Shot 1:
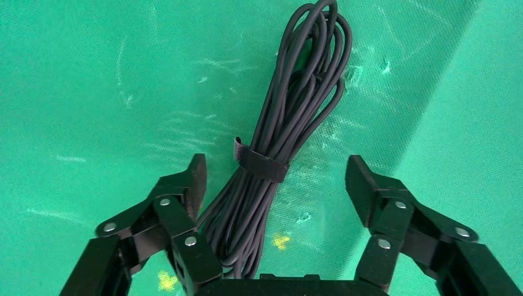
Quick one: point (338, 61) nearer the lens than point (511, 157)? yes
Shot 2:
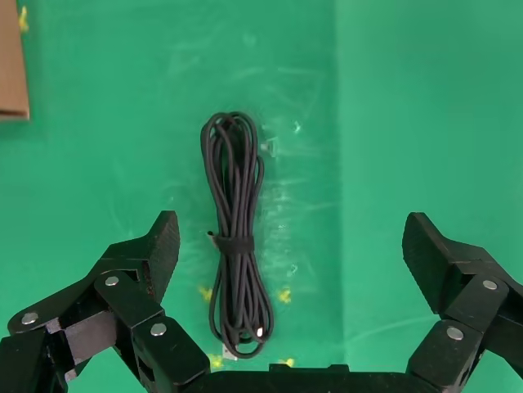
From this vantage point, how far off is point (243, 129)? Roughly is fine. 10 in
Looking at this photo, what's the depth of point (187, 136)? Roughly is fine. 11 in
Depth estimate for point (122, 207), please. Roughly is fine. 12 in
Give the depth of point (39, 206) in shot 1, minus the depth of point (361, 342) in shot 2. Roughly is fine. -4 in
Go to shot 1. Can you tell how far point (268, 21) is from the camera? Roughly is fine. 6 in
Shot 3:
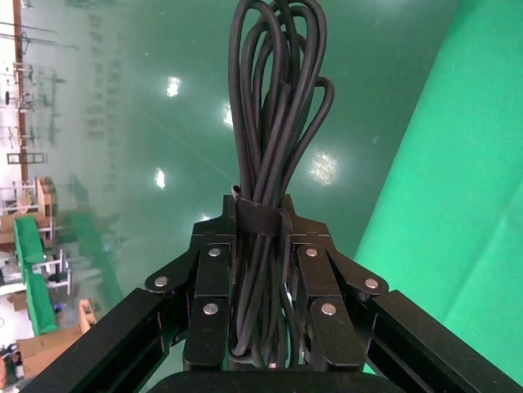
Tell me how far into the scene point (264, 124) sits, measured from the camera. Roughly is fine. 6 in
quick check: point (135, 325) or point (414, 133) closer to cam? point (135, 325)
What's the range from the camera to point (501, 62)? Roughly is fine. 13 in
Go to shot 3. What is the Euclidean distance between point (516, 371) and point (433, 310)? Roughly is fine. 3 in
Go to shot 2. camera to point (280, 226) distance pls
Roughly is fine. 11 in
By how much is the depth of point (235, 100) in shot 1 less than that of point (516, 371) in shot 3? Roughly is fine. 7 in
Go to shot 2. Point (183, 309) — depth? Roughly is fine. 12 in
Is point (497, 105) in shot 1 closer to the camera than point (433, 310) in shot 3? yes
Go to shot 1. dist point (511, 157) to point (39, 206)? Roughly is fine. 12 in
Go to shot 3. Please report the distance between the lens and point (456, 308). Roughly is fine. 15 in
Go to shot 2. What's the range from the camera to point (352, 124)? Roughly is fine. 10 in
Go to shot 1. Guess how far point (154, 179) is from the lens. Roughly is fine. 7 in
